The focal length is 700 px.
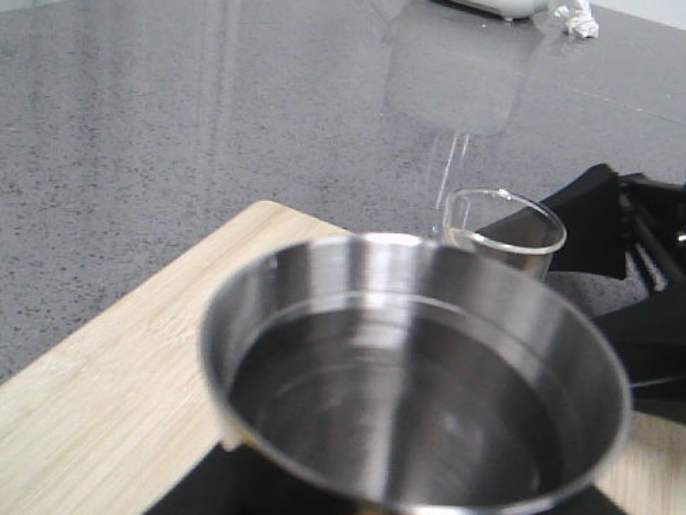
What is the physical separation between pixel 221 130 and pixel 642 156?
369 mm

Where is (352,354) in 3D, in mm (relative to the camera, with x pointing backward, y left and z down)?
(-100, -1, 14)

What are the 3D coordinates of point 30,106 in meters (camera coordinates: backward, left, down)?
(-0.451, 0.195, -0.095)

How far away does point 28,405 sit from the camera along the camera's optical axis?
0.231 metres

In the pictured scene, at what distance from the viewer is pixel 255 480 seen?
0.071 meters

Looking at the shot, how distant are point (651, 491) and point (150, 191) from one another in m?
0.287

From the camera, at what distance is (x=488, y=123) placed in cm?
59.5

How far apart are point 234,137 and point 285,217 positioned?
0.132 m

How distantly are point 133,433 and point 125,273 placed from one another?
113 millimetres

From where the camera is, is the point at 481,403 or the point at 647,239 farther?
the point at 647,239

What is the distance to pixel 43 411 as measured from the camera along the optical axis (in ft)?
0.756

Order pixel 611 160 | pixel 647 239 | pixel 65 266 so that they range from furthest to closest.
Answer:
pixel 611 160, pixel 65 266, pixel 647 239

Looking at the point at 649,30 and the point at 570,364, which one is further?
the point at 649,30

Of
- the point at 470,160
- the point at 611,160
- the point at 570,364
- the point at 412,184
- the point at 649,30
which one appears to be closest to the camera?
the point at 570,364

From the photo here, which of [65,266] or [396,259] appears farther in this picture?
[65,266]

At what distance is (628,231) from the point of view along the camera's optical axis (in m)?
0.313

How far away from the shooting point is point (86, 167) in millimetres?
402

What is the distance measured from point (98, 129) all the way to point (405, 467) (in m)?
0.394

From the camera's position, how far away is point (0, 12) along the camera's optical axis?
58.4 cm

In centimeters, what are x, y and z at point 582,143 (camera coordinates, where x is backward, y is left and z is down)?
(-60.1, -21.0, -10.0)

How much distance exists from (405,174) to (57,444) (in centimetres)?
30.9

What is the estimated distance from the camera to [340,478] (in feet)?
0.322

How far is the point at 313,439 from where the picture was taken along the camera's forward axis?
97mm
